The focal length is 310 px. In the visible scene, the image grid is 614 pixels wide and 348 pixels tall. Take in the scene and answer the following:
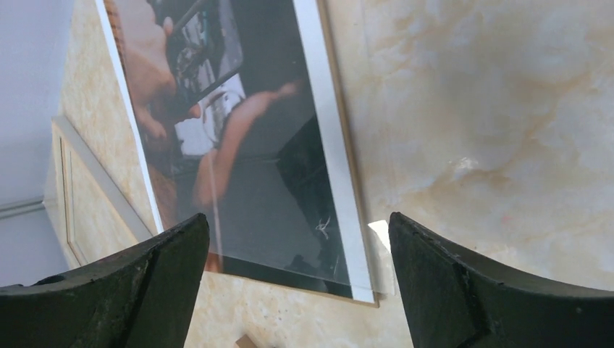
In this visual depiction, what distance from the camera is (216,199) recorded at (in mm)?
301

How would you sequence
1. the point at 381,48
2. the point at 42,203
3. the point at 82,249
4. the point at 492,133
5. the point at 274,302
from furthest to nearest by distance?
the point at 42,203
the point at 82,249
the point at 274,302
the point at 381,48
the point at 492,133

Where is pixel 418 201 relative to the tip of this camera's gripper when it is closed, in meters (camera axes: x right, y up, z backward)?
(0.067, 0.006, -0.028)

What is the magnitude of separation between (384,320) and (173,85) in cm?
27.9

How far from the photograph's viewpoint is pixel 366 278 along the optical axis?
20.6 centimetres

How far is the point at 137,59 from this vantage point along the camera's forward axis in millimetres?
340

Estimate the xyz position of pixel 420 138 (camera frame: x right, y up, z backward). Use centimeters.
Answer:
(6.1, 2.1, -16.9)

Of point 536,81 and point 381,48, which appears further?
point 381,48

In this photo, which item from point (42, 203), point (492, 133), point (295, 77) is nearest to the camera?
point (492, 133)

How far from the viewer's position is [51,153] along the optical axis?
714mm

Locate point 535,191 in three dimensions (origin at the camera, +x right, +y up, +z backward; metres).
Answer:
(0.104, -0.007, -0.141)

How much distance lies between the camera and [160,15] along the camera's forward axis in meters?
0.295

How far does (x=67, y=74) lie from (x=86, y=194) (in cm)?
21.7

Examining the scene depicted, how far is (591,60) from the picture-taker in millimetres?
121

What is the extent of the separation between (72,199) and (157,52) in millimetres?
507

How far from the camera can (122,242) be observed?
1.667 ft

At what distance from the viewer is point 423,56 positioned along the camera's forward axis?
159 millimetres

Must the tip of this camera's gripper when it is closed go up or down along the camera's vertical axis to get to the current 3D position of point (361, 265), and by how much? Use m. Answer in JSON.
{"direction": "down", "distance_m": 0.038}

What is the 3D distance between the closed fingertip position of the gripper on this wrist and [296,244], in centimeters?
9.8

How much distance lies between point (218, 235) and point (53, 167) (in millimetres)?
650

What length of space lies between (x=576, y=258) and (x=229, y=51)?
24.9cm

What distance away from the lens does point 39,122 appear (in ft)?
2.040

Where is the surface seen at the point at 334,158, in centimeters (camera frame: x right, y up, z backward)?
(1.8, 1.1, -20.3)

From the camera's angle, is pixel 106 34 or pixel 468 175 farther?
pixel 106 34

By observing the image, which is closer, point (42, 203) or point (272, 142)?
point (272, 142)

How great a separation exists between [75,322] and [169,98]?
0.292 meters

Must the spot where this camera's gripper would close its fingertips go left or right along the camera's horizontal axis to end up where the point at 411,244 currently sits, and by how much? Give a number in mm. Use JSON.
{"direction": "right", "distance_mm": 43}
